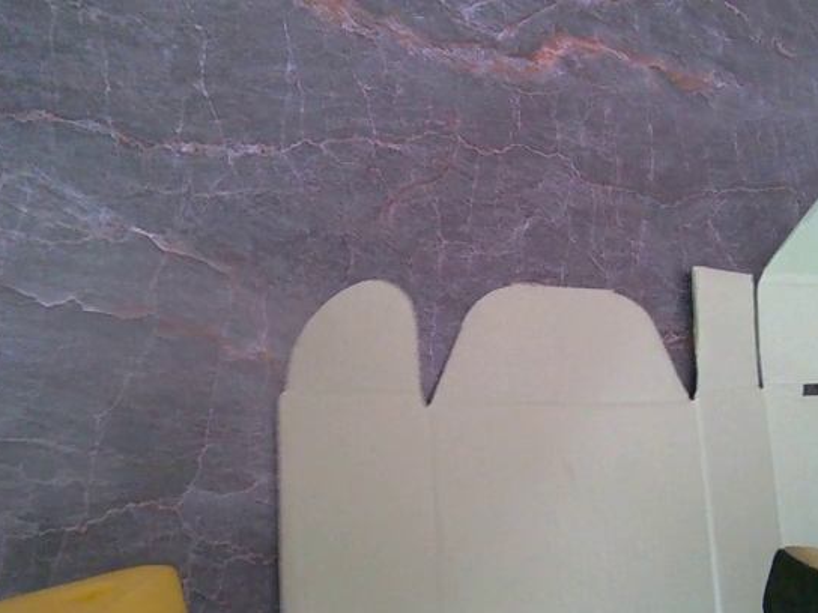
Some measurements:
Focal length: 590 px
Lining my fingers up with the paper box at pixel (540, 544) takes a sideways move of 2.1 centimetres to the right.
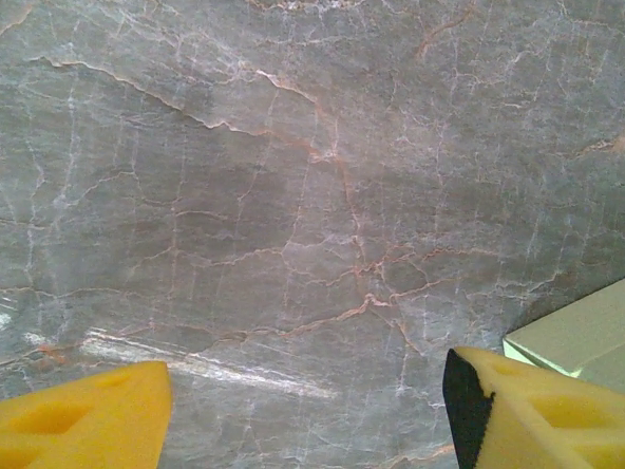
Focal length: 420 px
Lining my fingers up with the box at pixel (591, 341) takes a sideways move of 13.1 centimetres to the right.
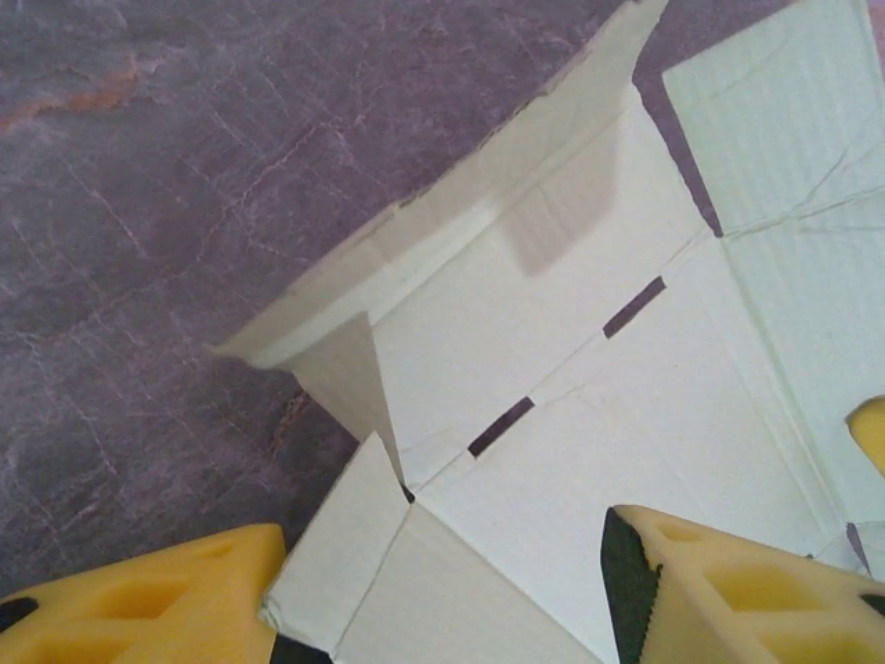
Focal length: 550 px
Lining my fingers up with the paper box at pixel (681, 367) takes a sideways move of 6.5 centimetres to the right.
